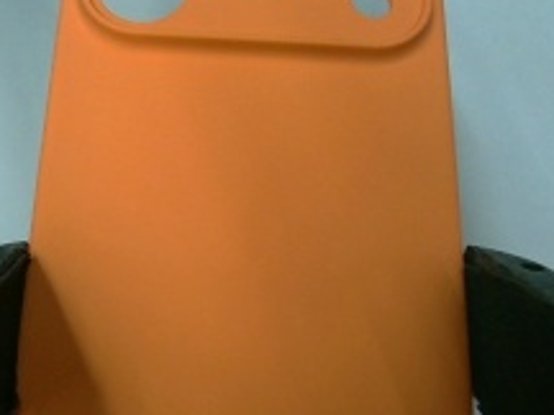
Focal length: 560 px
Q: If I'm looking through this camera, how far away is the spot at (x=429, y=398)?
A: ~3 in
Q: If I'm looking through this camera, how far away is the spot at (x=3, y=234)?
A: ~6 in
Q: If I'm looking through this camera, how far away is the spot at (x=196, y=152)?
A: ~3 in
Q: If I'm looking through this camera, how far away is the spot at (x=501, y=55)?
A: ~8 in
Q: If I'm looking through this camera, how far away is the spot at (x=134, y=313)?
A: ~3 in
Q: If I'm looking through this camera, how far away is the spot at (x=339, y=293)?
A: ~3 in
